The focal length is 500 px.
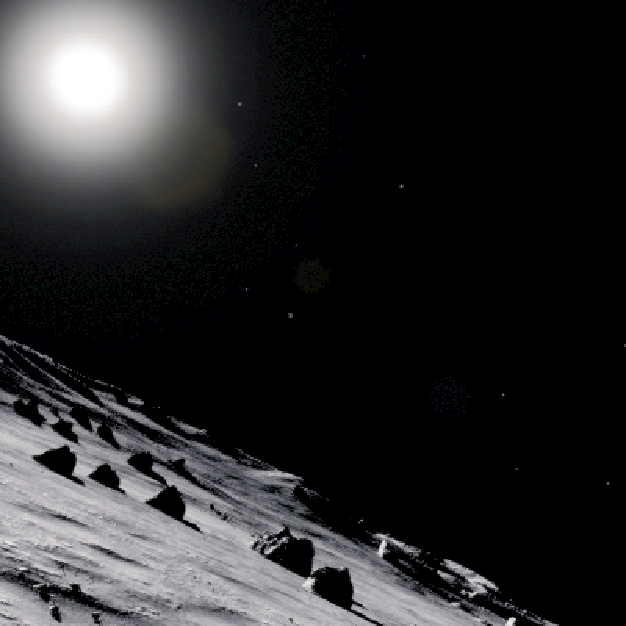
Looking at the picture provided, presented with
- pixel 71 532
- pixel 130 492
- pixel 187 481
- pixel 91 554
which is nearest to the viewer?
pixel 91 554

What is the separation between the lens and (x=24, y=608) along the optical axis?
252cm

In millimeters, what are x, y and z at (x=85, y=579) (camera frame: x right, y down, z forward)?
(-1488, 1805, 3496)

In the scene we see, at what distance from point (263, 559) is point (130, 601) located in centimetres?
1369

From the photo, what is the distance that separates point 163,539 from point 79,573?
4446 mm

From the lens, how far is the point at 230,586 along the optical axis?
606 cm

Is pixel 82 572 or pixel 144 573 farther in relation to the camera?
pixel 144 573

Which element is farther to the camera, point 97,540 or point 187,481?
point 187,481

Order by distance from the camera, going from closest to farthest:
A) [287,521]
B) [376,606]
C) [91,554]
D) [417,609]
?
[91,554], [376,606], [417,609], [287,521]

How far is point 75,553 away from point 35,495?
243 cm

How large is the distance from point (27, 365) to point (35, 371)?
1.14 metres

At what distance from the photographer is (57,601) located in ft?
9.23

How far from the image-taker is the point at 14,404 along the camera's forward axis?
1553 inches

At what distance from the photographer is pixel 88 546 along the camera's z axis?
4618mm

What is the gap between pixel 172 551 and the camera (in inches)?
266

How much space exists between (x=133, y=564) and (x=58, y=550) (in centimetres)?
96

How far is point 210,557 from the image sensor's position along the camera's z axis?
821 centimetres

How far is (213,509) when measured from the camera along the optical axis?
103 ft

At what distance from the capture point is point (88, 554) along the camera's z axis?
430cm

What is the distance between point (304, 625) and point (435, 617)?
101 ft

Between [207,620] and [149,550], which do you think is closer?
[207,620]

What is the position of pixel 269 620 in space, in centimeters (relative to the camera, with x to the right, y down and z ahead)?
(-39, 310, 498)

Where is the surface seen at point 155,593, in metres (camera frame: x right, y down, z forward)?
(-1.18, 2.20, 3.98)
